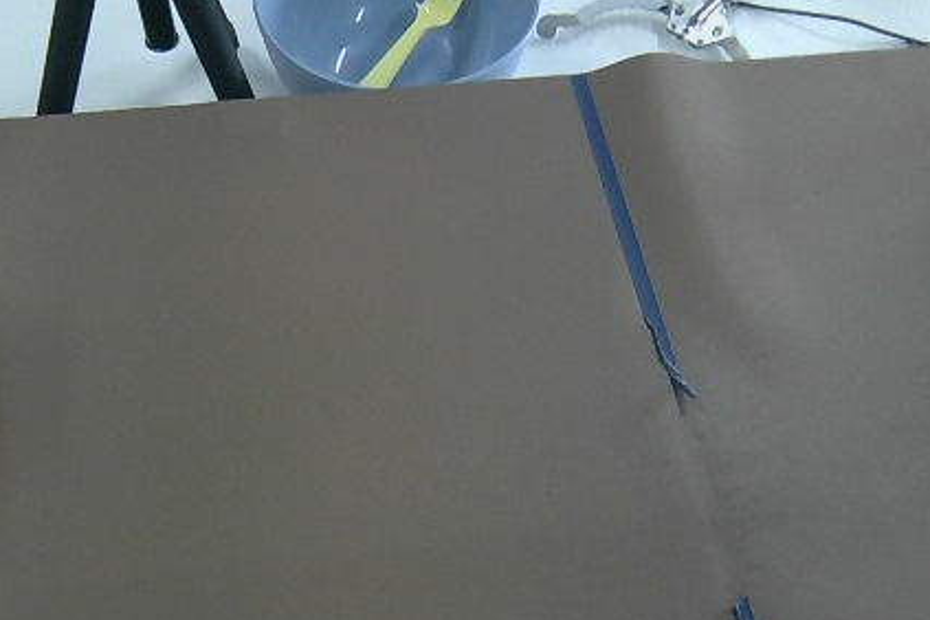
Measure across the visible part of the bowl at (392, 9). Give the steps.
Physical span: about 19.2 cm
Opposite edges: (256, 9), (537, 9)
Span in the image = 537 - 256 = 281 px
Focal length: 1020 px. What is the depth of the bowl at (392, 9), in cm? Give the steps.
Distance from the camera = focal length * physical span / span in the image = 1020 * 19.2 / 281 = 69.7 cm
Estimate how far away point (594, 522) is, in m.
0.50
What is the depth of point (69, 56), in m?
0.66
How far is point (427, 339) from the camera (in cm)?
55.3
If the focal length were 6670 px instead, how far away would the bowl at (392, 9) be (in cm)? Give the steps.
Distance from the camera = focal length * physical span / span in the image = 6670 * 19.2 / 281 = 455.7 cm
